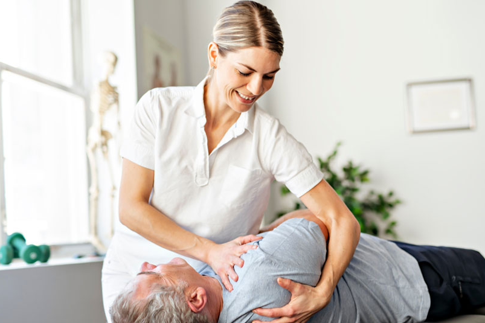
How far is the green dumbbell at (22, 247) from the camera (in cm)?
227.5
